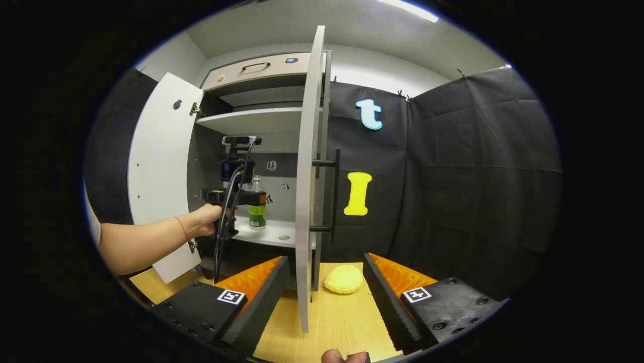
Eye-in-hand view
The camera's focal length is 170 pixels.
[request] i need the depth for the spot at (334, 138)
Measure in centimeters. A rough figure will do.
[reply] 101 centimeters or so.
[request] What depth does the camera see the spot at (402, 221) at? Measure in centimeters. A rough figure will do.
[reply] The depth is 105 centimeters.
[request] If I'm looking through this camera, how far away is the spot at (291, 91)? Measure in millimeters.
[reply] About 556 millimeters.
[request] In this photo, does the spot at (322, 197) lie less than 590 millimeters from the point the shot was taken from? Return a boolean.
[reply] True
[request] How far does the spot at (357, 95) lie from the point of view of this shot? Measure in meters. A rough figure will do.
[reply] Estimated at 1.00 meters.
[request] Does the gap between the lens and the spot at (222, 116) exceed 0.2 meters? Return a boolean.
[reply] True
